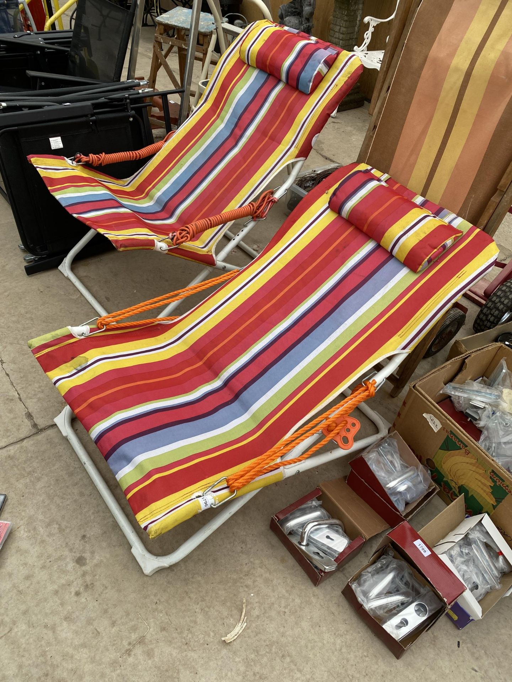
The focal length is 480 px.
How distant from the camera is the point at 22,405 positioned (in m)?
2.09

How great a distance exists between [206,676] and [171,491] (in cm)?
61

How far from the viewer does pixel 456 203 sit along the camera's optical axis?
6.26ft

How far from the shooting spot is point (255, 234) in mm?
3297

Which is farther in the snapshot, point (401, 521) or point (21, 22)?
point (21, 22)

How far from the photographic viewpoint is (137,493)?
4.45 ft

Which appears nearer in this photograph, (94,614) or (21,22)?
(94,614)

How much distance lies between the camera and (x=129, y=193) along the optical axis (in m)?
2.63

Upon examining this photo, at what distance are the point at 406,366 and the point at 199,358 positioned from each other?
1017 mm

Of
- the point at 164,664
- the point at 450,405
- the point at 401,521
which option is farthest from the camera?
the point at 450,405

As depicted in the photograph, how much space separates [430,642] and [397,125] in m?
1.94

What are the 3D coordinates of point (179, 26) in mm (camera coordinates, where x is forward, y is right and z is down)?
(3697, -590, -2418)

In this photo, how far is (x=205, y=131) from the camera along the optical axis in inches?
107

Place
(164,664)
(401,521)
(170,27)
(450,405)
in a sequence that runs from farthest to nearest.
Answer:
(170,27) → (450,405) → (401,521) → (164,664)

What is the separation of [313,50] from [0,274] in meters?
2.04

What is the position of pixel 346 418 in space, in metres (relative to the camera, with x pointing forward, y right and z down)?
(1.60, 0.30, 0.26)

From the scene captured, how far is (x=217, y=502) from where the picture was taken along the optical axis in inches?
54.7

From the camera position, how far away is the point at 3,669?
142 cm

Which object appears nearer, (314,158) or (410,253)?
(410,253)

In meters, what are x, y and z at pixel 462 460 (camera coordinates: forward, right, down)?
(1.83, 0.78, 0.45)

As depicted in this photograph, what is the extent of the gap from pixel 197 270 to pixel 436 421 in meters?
1.66

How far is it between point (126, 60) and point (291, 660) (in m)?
6.28

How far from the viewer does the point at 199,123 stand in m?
2.74
